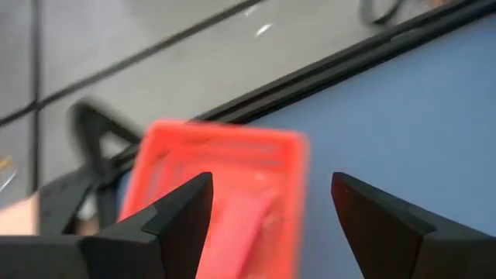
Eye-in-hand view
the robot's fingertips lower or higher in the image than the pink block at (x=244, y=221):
higher
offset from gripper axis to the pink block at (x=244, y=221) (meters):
0.014 to the left, then 0.057 down
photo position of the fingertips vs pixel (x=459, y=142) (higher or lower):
lower
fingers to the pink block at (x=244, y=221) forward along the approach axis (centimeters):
5.1
